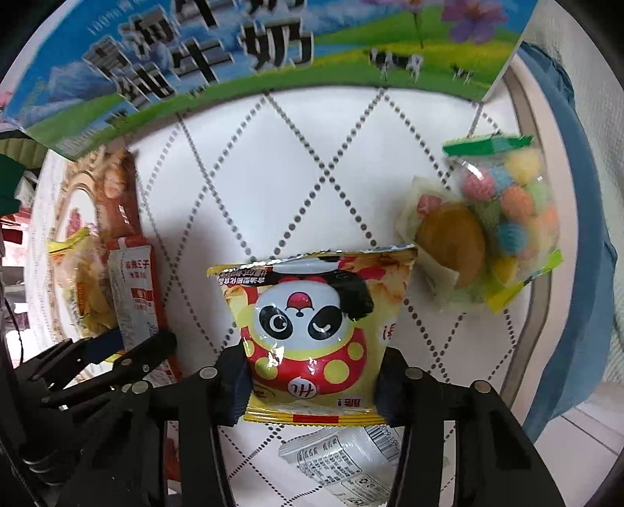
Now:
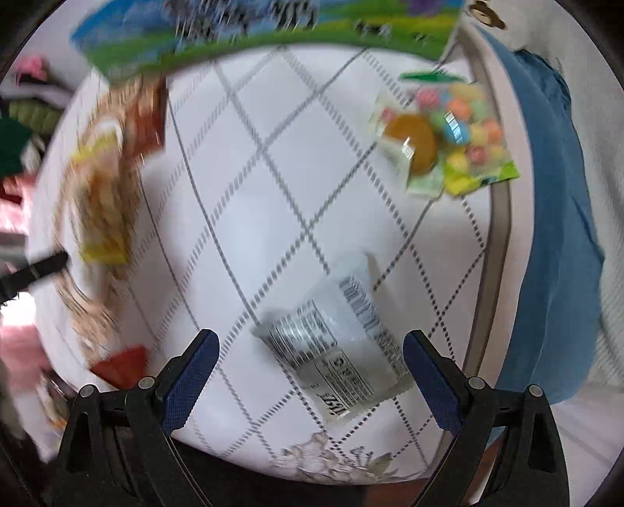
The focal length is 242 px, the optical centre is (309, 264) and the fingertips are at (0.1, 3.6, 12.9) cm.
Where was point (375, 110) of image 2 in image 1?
[408, 198]
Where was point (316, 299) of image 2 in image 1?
[341, 439]
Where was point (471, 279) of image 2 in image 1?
[497, 375]
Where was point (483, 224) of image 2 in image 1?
[519, 322]
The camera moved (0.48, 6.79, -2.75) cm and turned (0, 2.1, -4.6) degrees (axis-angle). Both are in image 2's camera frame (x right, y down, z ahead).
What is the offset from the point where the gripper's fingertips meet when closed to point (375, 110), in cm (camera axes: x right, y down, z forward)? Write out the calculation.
Same point in image 1: (408, 198)
Lens distortion: too large to triangulate
Depth: about 13.8 cm
Right of the camera: about 4.6 cm
Down from the camera: about -10.7 cm
Offset = (right, down, depth) - fingertips = (4.6, -10.7, 13.8) - (0.1, 3.6, 12.9) = (4.5, -14.3, 0.9) cm
Would closing now pinch that exact spot? no
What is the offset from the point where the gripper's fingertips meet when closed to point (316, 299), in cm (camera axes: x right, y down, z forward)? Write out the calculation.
Same point in image 1: (341, 439)
Lens distortion: too large to triangulate
Depth: about 13.9 cm
Right of the camera = (x - centre x) * depth / focal length = (316 - 309) * 13.9 / 242 = 0.4 cm
Down from the camera = (y - centre y) * depth / focal length = (299 - 264) * 13.9 / 242 = 2.0 cm
Offset = (right, down, depth) - fingertips = (0.4, 2.0, 13.9) - (0.1, 3.6, 12.9) = (0.3, -1.6, 1.0) cm
Would closing now pinch that exact spot? maybe
